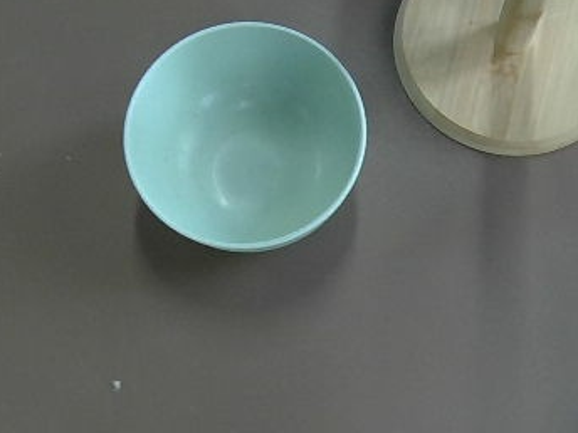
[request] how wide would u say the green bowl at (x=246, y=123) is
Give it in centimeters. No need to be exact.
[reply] 13 cm
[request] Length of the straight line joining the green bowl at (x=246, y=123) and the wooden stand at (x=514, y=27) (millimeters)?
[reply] 169 mm
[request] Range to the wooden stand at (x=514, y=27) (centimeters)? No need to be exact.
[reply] 45 cm
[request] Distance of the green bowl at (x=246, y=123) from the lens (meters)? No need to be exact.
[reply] 0.47 m
